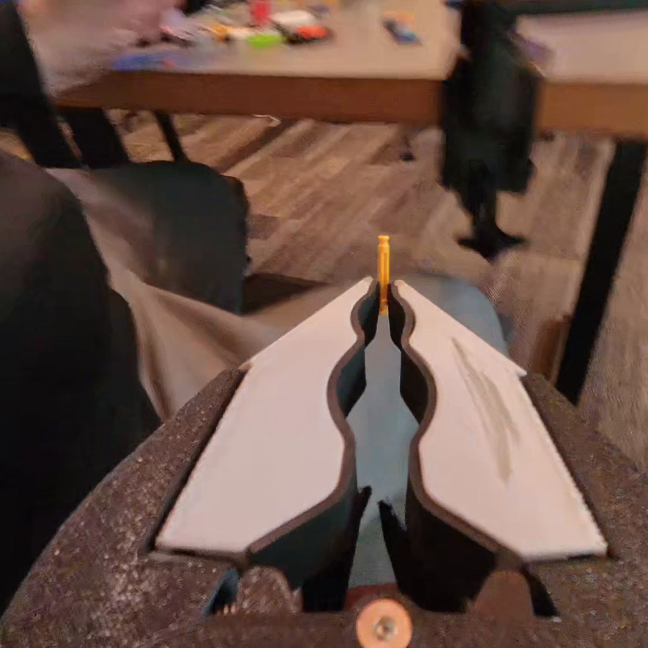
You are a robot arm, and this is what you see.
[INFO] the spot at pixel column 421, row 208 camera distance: 168.8 centimeters.
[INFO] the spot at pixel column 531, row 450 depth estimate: 7.4 centimeters.
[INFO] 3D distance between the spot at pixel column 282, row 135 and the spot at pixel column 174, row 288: 232.5 centimeters.
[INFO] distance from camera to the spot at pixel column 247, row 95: 37.0 centimeters.
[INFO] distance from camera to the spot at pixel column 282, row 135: 251.6 centimeters.
